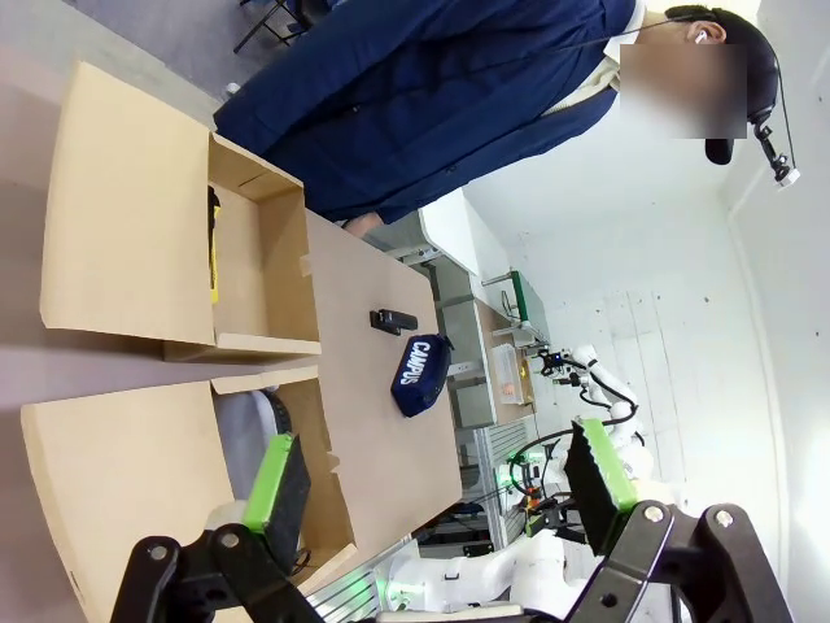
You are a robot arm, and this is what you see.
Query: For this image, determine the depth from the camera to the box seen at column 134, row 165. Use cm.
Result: Maybe 35.5 centimeters.
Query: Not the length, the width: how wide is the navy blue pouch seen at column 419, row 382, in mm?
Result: 105 millimeters
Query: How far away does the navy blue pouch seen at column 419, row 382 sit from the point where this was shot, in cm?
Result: The depth is 96.1 centimeters.
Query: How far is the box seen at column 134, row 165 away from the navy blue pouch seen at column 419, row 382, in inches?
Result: Approximately 28.0 inches.
